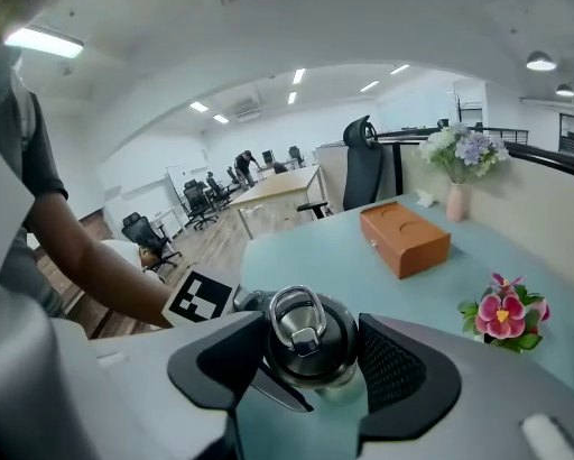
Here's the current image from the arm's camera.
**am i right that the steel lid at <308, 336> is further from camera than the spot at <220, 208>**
No

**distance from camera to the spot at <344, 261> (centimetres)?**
44.7 centimetres

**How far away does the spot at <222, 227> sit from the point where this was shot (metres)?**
3.628 metres

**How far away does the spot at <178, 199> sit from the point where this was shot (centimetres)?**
423.1 centimetres

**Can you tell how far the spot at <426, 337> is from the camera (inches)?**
2.1 inches

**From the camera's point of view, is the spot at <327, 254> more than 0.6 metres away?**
No

